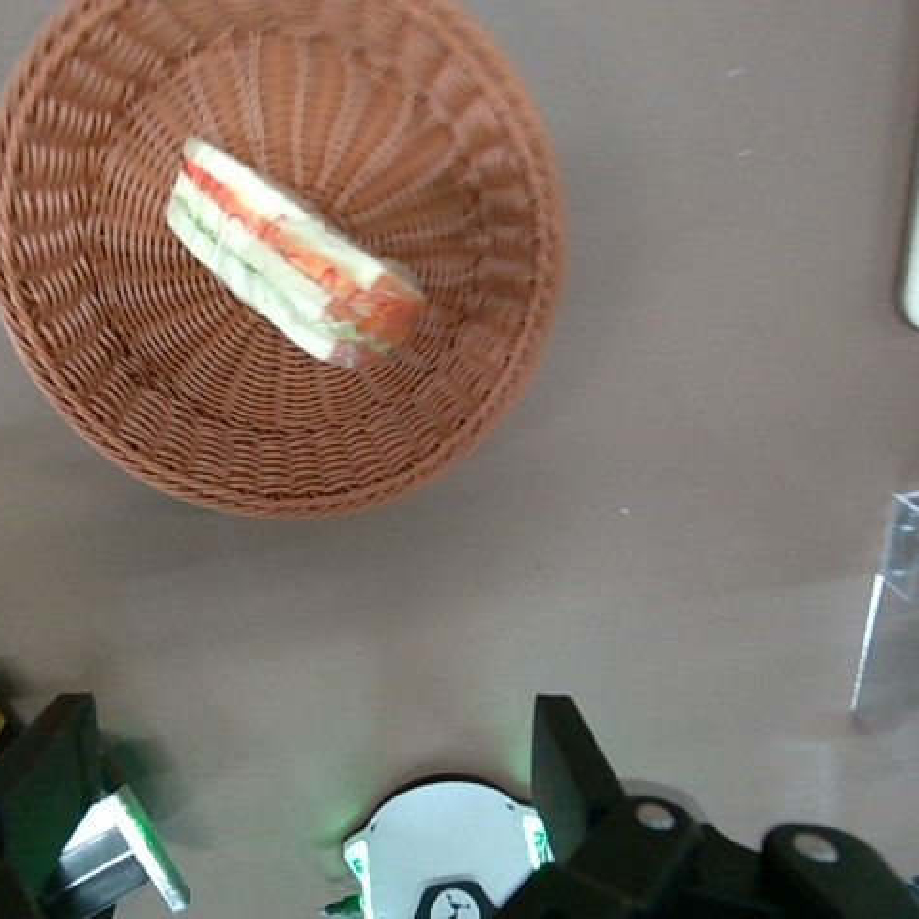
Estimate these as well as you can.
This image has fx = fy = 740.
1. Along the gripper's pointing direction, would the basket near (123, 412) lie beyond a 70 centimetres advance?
No
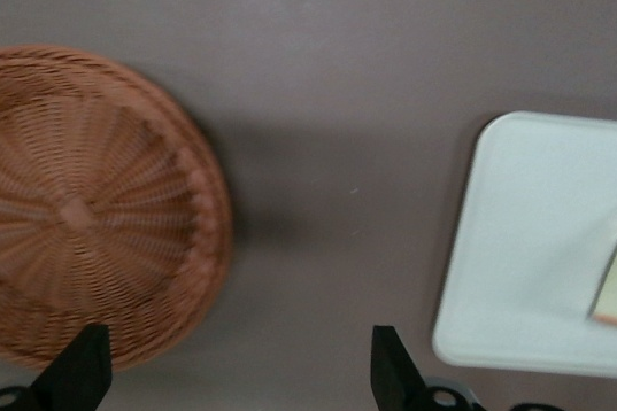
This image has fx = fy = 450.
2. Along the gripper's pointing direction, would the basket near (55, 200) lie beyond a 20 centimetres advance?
Yes
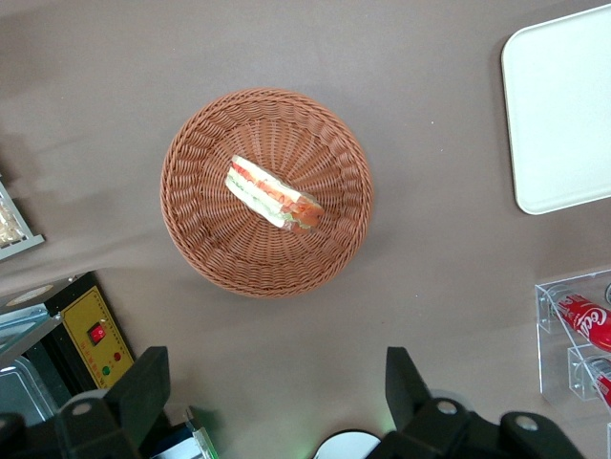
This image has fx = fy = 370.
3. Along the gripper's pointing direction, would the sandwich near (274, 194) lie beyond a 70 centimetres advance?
No
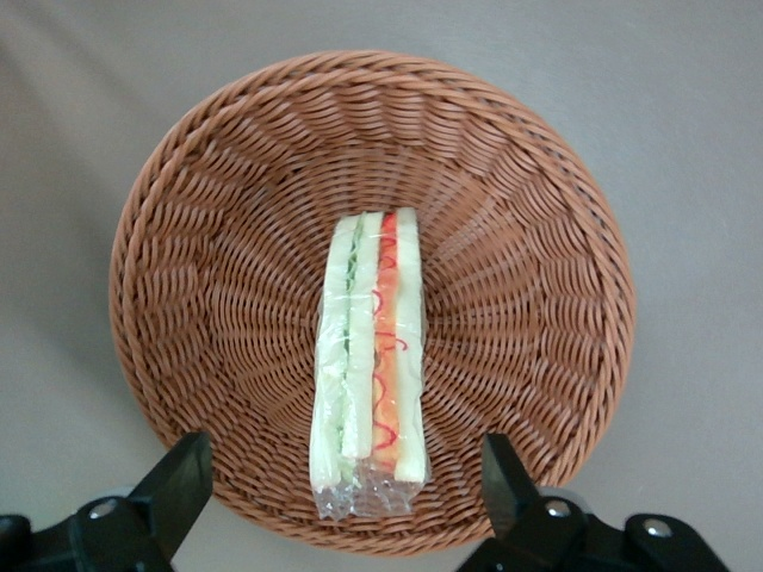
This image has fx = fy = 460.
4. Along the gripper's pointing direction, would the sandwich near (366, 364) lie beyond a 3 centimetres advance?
Yes
